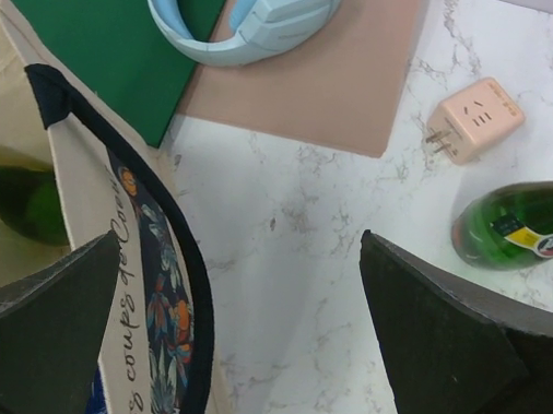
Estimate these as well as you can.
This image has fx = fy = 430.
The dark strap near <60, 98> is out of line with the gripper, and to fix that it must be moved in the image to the right.
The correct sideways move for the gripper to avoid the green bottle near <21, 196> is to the right.
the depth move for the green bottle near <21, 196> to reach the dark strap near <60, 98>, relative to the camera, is closer
